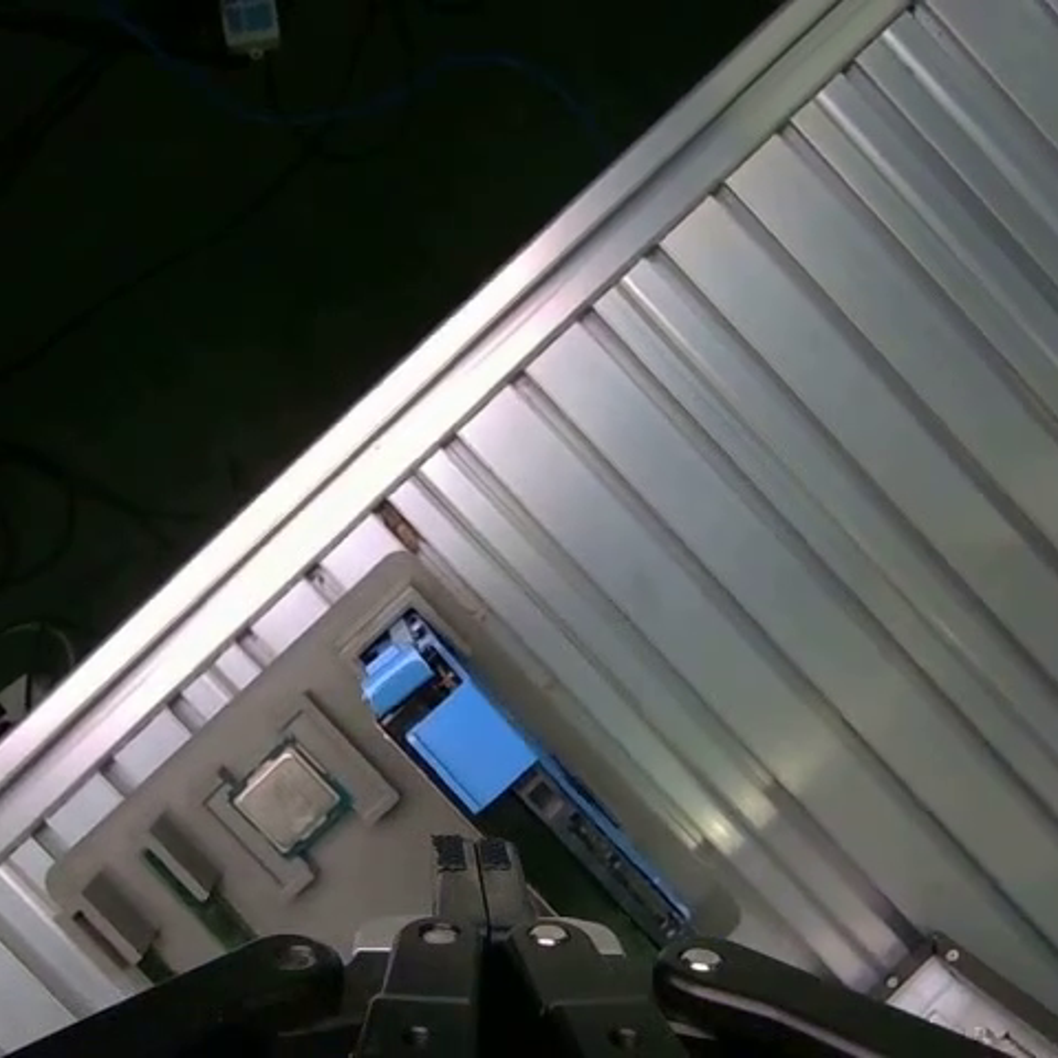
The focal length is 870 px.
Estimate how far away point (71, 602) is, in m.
1.190
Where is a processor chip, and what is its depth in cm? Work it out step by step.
Pixel: (283, 799)
Endpoints: (257, 769), (318, 830)
Size in the image = √((318 - 257)² + (830 - 769)²) = 86 px
True size ≈ 3.5 cm
Distance from the camera = focal length × true size / size in the image = 870 × 3.5 / 86 = 35.4 cm
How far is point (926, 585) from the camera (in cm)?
37.8
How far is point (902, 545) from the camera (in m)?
0.378
